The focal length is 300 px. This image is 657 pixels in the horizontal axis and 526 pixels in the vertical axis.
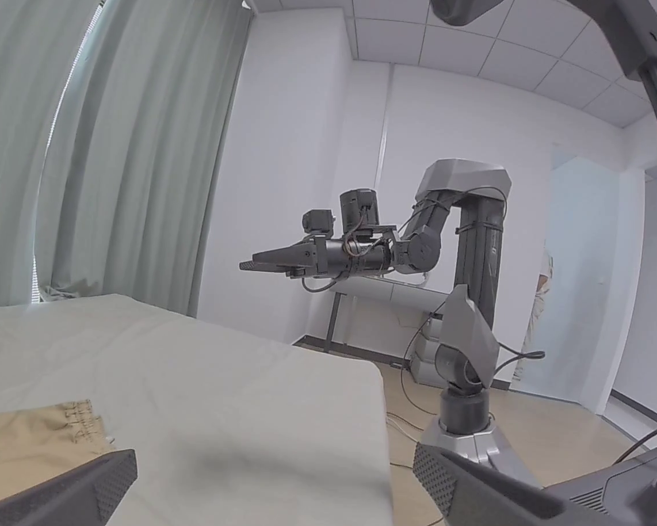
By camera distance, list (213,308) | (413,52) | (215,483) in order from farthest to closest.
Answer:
(413,52) → (213,308) → (215,483)

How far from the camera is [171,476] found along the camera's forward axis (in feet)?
1.104

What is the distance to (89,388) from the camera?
0.479 metres

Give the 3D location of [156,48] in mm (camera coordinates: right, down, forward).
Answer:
(-894, -1263, 1329)

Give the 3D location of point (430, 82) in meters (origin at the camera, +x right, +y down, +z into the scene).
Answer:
(1.077, -1.836, 2.829)

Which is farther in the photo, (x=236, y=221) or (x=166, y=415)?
(x=236, y=221)

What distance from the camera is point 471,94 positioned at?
275.6 centimetres

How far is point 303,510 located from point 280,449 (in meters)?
0.155

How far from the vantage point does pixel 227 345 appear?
1044 millimetres

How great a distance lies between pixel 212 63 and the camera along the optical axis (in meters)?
1.874

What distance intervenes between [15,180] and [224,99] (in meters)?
1.721

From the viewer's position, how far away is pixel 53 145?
2.986 ft

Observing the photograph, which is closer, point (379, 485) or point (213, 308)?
point (379, 485)

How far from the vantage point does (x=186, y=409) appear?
533 mm

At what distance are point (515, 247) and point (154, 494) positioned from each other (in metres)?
3.093

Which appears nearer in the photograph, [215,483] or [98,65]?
[215,483]

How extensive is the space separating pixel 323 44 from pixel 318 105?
0.607 m

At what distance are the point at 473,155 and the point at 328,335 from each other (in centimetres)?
216.5

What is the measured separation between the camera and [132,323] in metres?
1.010

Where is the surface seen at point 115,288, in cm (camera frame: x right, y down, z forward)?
(-121.8, 11.7, 144.3)

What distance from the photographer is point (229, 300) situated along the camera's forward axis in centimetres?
219.6

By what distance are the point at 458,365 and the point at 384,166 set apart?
2.646 m

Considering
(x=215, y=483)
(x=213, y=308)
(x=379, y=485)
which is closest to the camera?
(x=215, y=483)
